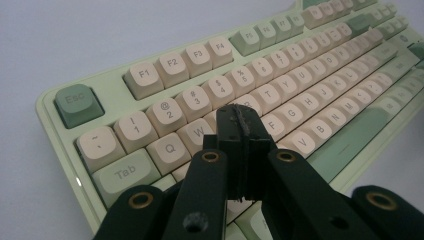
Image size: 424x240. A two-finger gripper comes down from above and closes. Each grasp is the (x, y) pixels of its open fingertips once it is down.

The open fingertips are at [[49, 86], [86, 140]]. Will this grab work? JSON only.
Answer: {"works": false, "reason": "blocked"}

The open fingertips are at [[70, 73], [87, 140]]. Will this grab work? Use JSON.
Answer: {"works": false, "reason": "blocked"}

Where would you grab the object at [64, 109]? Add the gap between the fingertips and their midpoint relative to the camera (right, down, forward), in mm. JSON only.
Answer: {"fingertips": [[37, 124], [115, 90]], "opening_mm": 39, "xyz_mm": [-68, -7, 112]}

